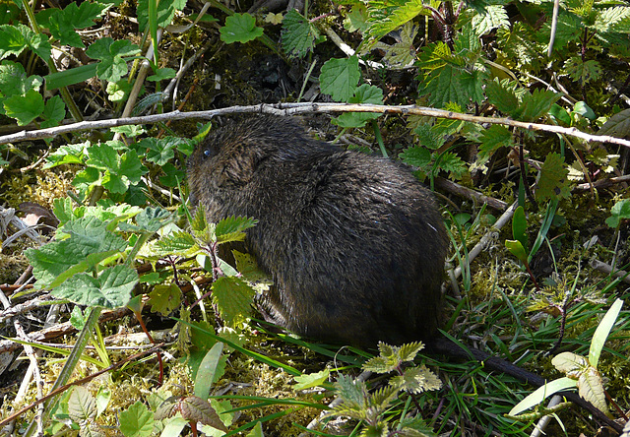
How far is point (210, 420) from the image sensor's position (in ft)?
7.21

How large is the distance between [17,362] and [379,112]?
262 centimetres

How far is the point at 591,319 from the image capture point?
2.96 metres

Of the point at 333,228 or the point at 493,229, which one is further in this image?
the point at 493,229

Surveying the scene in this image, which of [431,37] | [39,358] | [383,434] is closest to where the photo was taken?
[383,434]

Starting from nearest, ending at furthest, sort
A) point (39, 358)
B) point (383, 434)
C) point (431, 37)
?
1. point (383, 434)
2. point (39, 358)
3. point (431, 37)

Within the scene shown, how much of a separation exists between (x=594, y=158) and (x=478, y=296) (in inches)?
45.6

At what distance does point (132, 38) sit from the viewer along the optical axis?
414cm

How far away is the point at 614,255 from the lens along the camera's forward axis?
3316 mm

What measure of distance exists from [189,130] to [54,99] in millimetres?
937

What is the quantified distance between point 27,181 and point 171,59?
1395 millimetres

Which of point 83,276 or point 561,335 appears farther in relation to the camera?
point 561,335

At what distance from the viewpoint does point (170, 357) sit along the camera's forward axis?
2.92 m

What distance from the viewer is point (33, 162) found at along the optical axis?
3859mm

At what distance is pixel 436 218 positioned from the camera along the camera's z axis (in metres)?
2.79

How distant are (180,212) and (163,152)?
424mm

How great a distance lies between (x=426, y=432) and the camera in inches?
85.7

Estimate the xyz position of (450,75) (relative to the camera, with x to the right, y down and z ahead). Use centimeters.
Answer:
(81, -86, 327)

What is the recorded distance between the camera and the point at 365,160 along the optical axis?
9.82ft

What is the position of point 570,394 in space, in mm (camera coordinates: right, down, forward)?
(1213, 834, 2580)

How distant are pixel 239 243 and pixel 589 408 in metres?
1.98

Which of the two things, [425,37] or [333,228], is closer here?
[333,228]

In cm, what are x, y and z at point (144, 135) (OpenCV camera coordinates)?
(-125, -61, 399)
